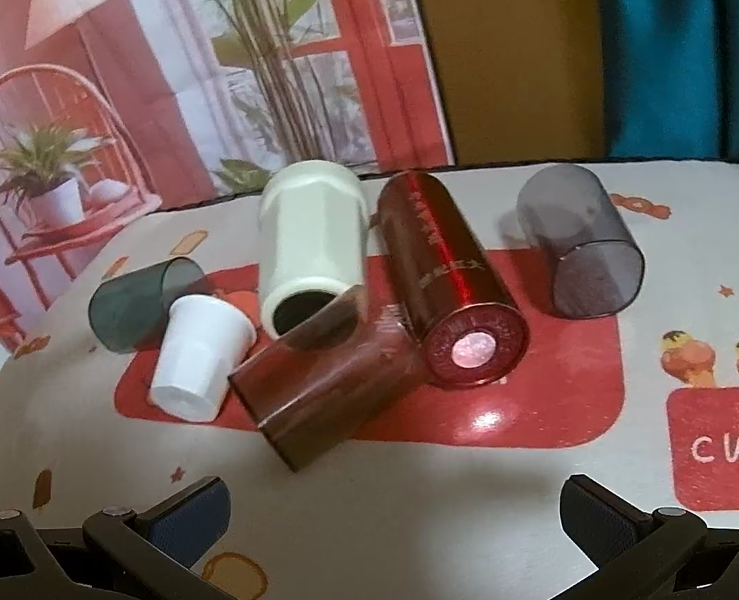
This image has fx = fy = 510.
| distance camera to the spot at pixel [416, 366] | 26.7 centimetres |
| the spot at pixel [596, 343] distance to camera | 28.6 centimetres |
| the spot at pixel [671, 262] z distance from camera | 32.1 centimetres |
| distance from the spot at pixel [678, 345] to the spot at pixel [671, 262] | 8.6 centimetres |
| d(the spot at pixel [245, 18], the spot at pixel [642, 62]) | 51.3 centimetres |
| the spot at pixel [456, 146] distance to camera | 72.2 centimetres |
